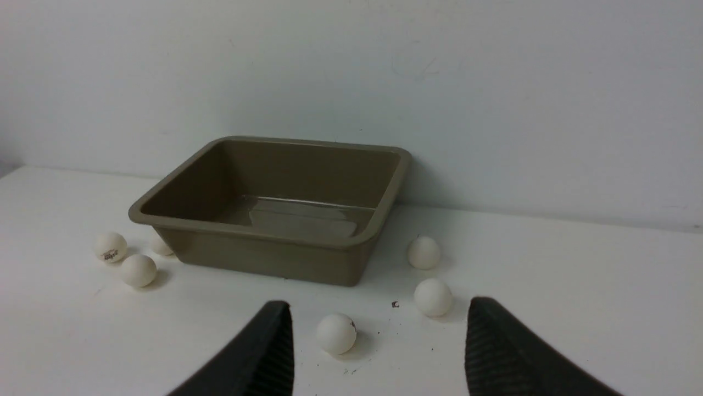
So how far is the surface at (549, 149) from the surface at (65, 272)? 64.0 centimeters
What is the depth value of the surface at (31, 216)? 77.6 centimeters
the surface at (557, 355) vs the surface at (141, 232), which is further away The surface at (141, 232)
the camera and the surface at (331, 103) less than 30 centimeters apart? No
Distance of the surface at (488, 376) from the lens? 10.0 centimeters
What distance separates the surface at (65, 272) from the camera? 64.9 centimeters
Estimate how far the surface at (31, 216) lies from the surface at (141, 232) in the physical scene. 20.9 centimeters
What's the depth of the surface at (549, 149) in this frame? 62.7 centimeters
